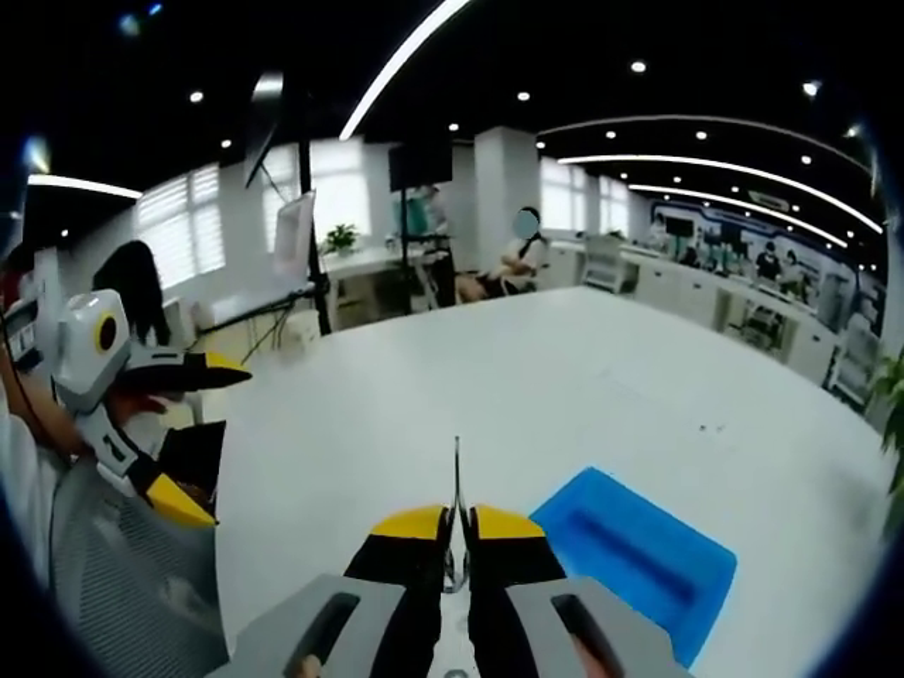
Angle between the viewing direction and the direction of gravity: 68°
